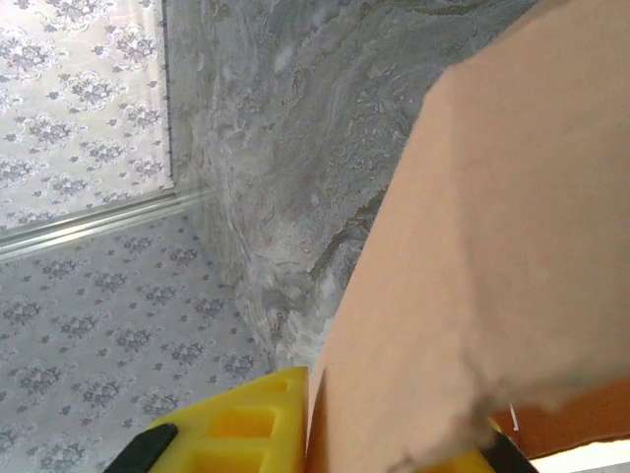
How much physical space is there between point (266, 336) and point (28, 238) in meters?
0.447

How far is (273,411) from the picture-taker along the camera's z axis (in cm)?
7.0

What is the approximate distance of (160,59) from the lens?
21.51 inches

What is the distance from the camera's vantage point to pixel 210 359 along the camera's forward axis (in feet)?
2.046

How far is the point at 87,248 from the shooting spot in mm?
684

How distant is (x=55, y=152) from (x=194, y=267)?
0.935ft

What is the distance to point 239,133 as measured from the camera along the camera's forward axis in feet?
1.352

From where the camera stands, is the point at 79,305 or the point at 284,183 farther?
the point at 79,305

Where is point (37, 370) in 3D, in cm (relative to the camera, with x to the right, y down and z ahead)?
(-40.9, 19.5, 55.8)

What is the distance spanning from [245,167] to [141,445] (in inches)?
15.33

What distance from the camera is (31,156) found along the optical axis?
557mm

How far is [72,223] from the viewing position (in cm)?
68.2

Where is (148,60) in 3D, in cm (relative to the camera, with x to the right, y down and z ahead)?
(-23.8, -24.9, 53.9)

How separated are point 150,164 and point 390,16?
58.9 centimetres

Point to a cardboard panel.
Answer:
(492, 276)

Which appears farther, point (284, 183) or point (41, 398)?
point (41, 398)

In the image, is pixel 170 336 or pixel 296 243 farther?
pixel 170 336

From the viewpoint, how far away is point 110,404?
1.818 feet
